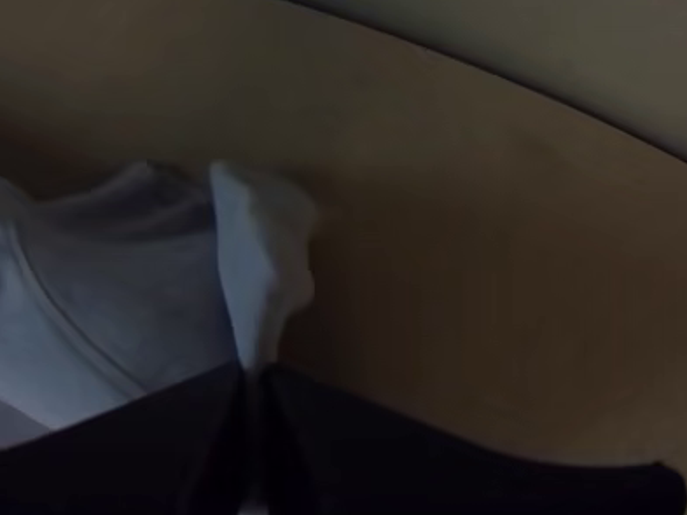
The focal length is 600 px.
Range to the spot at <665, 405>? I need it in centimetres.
29 cm.
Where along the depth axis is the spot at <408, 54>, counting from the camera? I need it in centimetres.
The spot at <408, 54> sits about 34 cm away.
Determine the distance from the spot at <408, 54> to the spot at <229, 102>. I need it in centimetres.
Straight line: 11 cm.
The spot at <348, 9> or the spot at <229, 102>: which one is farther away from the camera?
The spot at <348, 9> is the more distant one.
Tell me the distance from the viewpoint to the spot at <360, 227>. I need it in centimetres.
Depth: 30 cm.
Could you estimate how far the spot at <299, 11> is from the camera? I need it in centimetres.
Its depth is about 34 cm.
